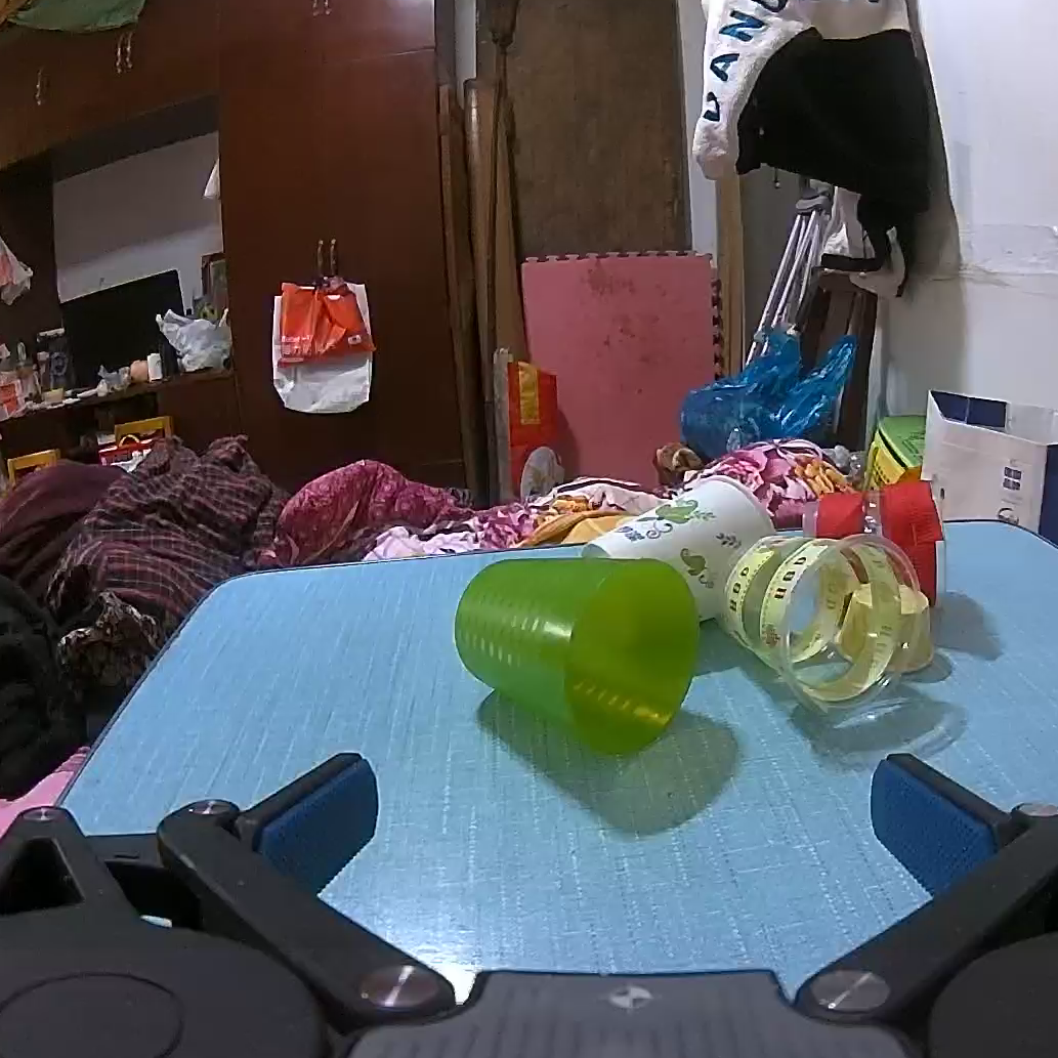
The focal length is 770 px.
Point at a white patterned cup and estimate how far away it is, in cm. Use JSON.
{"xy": [685, 531], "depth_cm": 33.9}
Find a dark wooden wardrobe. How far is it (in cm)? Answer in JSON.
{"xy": [316, 167], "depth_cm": 198.7}
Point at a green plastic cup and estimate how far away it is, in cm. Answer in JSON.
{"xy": [578, 649], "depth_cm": 25.7}
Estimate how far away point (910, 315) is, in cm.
139.3
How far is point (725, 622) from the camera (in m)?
0.340
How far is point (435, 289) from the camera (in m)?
2.192
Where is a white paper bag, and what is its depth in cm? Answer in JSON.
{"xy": [1023, 464], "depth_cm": 75.3}
